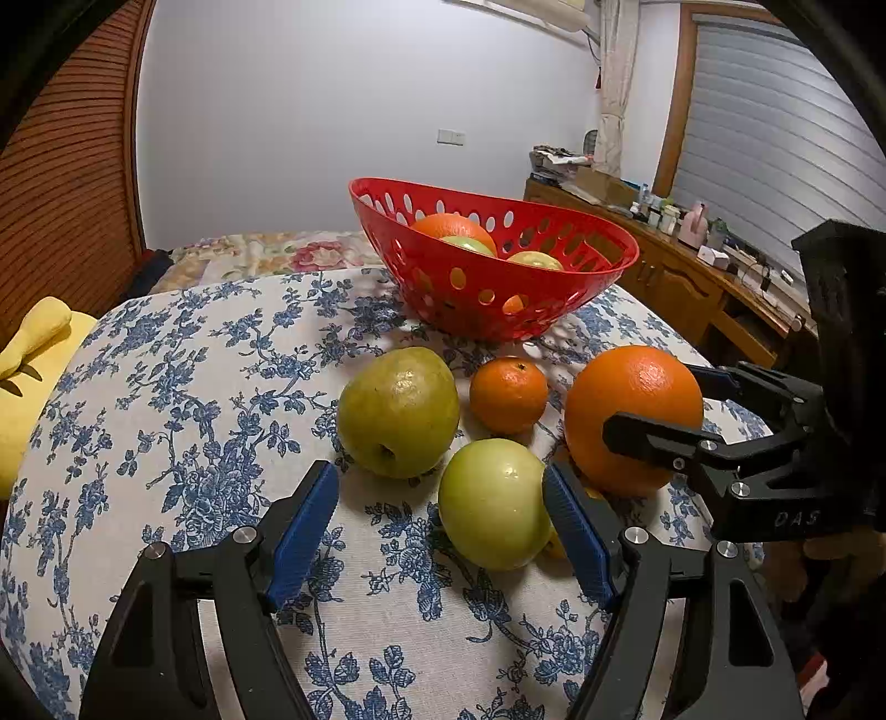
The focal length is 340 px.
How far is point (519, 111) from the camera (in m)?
1.612
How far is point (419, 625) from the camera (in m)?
0.110
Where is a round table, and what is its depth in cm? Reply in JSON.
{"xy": [165, 420], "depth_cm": 15.9}
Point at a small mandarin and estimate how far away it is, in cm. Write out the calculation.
Pixel: (509, 395)
Edges: (470, 385), (546, 406)
Size in pixels = sqrt((546 - 470)^2 + (406 - 385)^2) = 79 px
True size ≈ 4.5 cm
Distance = focal length * true size / size in pixels = 340 * 4.5 / 79 = 19.4 cm
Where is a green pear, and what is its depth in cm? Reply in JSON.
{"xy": [397, 413], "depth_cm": 13.4}
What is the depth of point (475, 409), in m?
0.190
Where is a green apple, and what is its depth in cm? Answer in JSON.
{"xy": [492, 503], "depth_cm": 11.4}
